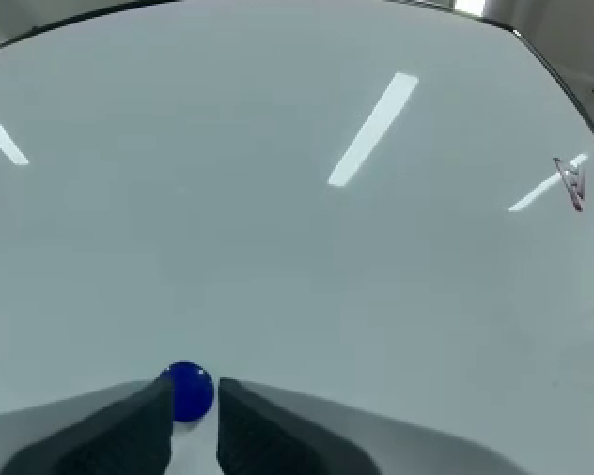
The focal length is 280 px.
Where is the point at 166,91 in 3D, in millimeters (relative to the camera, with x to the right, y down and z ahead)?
(-108, -134, 218)

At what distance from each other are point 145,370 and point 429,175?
22.5 cm

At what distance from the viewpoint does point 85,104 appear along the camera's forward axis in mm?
202

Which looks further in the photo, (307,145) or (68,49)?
(68,49)

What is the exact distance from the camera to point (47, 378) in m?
0.107

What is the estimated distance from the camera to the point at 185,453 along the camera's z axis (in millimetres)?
111

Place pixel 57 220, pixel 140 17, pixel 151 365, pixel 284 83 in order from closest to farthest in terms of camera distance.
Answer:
pixel 151 365, pixel 57 220, pixel 284 83, pixel 140 17

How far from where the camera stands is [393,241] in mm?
183

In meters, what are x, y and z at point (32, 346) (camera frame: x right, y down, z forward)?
(-0.148, 0.068, 0.111)

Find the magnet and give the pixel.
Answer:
(185, 389)

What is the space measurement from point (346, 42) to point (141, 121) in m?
0.236

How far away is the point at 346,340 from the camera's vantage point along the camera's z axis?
15.2cm

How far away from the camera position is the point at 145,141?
0.619 ft

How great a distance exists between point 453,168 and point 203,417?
238 millimetres

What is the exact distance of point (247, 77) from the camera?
0.778ft

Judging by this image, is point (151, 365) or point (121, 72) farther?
point (121, 72)

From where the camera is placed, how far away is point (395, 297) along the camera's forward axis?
0.167 meters

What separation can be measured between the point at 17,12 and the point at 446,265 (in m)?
3.264
